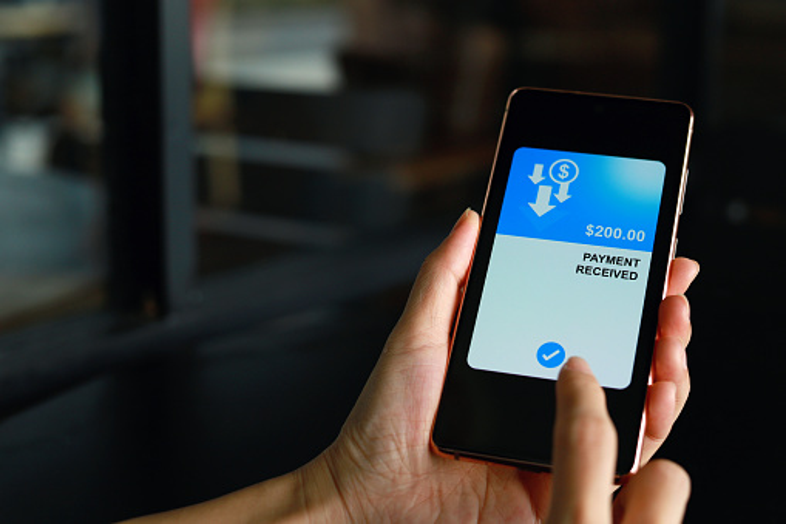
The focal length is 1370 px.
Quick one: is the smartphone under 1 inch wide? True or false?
false
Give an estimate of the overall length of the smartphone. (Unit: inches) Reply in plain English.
The span of the smartphone along its longest direction is 6 inches.
